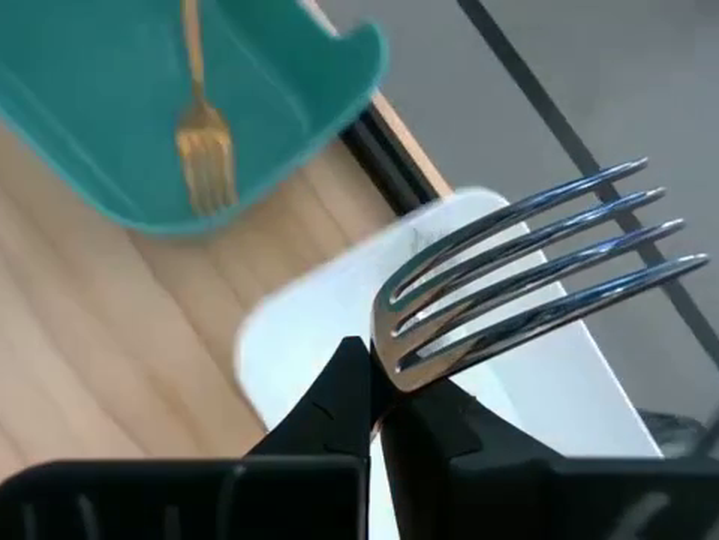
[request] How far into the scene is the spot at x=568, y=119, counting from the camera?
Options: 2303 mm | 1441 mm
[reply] 1441 mm
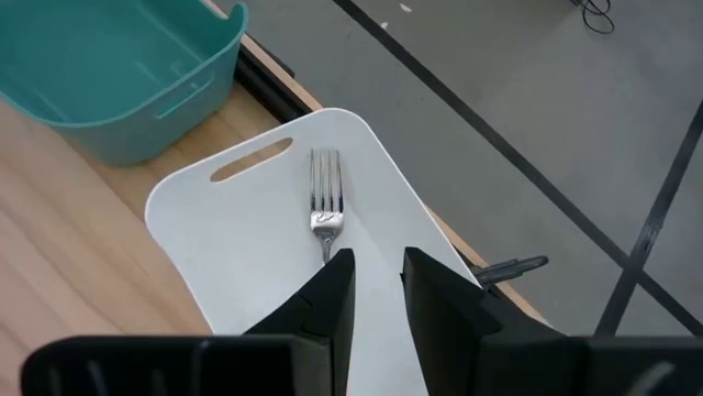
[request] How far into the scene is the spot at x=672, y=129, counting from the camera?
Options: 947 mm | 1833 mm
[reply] 1833 mm
